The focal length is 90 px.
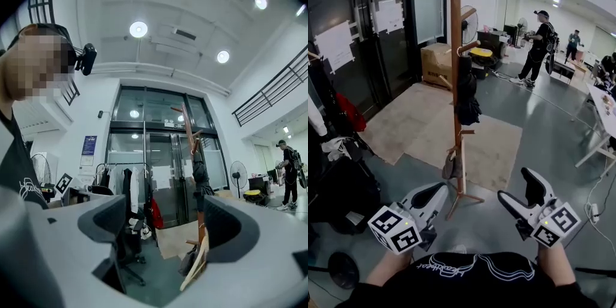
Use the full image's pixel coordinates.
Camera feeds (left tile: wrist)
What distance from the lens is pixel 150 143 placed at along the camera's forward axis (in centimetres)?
228.7

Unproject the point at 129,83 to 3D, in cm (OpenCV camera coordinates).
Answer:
(-90.0, -245.1, 267.7)

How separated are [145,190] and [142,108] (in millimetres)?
2319

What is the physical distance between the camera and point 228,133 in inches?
98.51

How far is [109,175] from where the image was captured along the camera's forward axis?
1.39 metres

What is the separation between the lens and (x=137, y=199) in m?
1.32

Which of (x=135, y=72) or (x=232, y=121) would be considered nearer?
(x=135, y=72)

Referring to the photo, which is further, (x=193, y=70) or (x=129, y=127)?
(x=193, y=70)

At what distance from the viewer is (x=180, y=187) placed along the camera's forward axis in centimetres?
205.8

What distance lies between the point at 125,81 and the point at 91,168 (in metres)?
2.93

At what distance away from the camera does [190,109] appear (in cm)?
283.0

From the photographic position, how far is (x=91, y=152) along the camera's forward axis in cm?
167.0

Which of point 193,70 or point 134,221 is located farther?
point 193,70

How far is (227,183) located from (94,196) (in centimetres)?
333.0

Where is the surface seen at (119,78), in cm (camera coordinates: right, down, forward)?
(-121.3, -252.0, 244.2)

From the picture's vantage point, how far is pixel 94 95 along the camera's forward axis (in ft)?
6.81

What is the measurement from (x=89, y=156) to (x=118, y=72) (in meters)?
2.86
